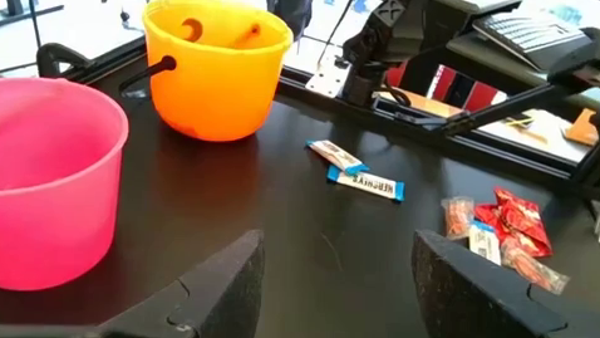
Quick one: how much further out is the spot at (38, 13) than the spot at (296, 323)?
91.8in
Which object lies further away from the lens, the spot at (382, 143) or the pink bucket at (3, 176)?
the spot at (382, 143)
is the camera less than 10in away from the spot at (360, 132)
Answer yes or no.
no
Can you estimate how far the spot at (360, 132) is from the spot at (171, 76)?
11.5in
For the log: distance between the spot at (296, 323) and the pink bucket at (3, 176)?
11.3in
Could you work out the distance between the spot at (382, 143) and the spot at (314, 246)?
9.6in
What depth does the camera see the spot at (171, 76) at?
17.2in
